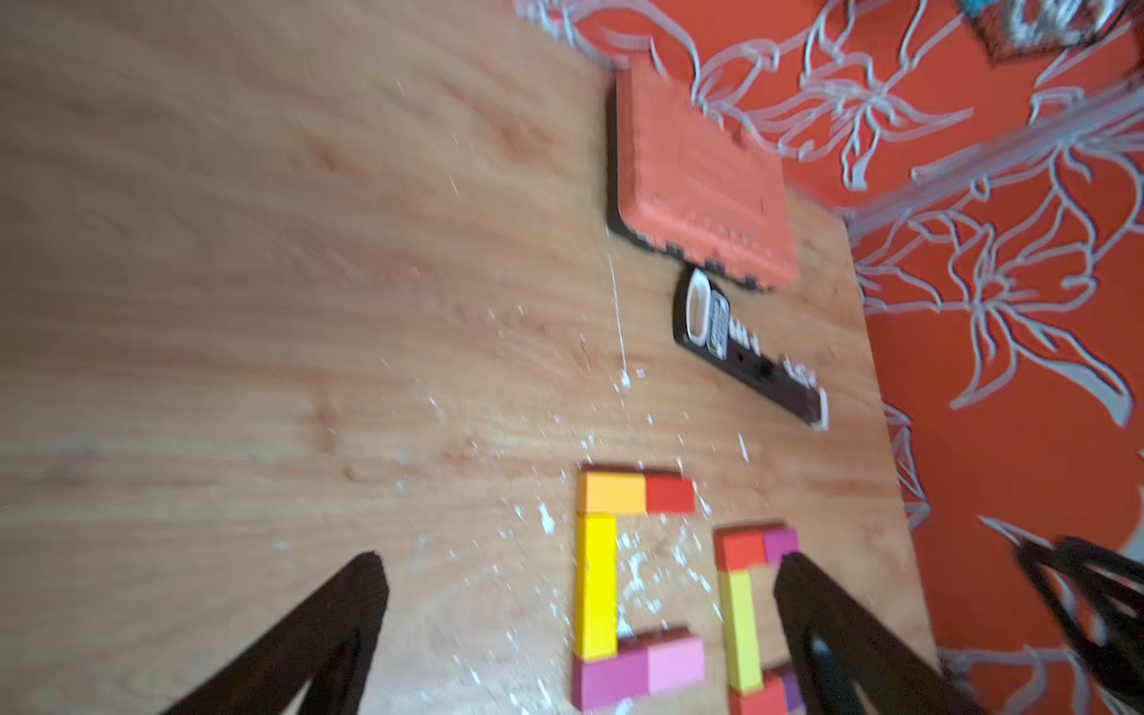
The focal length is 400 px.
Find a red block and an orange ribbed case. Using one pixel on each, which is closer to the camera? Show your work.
Red block: pixel (669, 493), depth ≈ 36.2 cm
Orange ribbed case: pixel (697, 192), depth ≈ 42.6 cm
Compare the depths: 36.2 < 42.6
Closer to the camera: red block
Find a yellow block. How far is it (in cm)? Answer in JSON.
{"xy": [597, 616], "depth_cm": 29.9}
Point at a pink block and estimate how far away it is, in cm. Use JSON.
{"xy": [780, 540], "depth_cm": 42.4}
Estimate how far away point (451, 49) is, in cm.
37.2
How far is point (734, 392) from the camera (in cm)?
46.7
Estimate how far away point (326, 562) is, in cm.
23.1
